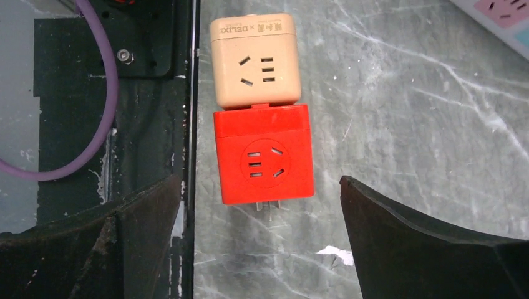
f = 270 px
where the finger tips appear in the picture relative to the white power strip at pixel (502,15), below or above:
below
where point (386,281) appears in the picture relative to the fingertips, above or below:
below
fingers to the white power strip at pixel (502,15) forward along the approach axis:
0.140 m
